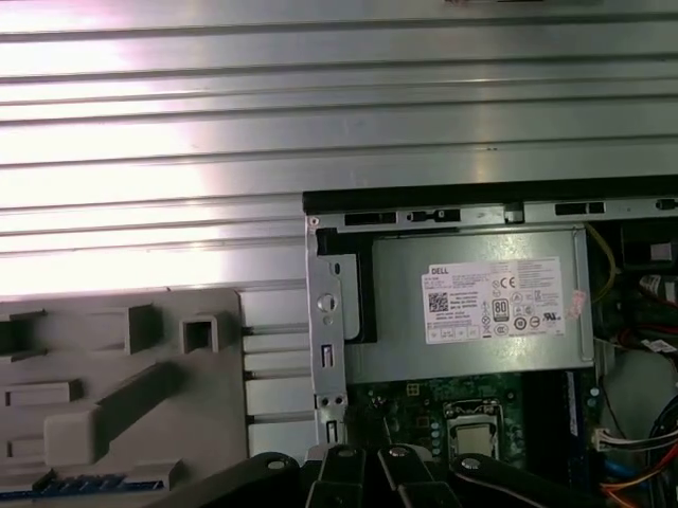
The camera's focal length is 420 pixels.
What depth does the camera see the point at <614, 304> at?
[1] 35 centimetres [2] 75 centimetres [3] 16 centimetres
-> [1] 35 centimetres
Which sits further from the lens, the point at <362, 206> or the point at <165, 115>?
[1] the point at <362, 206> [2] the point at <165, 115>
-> [2] the point at <165, 115>
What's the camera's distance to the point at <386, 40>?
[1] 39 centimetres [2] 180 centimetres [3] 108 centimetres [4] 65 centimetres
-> [1] 39 centimetres
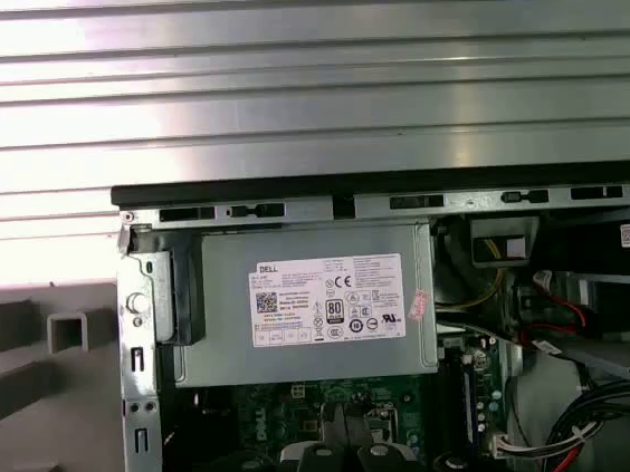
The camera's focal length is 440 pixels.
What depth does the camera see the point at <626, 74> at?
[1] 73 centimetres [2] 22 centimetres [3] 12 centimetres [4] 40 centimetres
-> [4] 40 centimetres
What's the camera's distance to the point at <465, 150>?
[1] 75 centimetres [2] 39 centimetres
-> [2] 39 centimetres
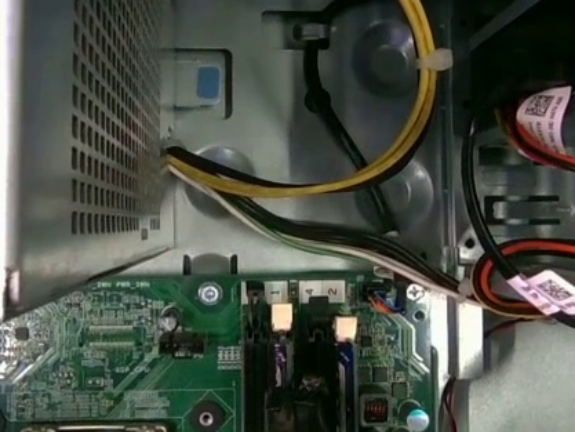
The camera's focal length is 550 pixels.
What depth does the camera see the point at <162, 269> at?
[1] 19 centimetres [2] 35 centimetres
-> [1] 19 centimetres
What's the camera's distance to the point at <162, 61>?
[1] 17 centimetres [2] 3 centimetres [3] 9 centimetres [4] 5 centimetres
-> [1] 17 centimetres
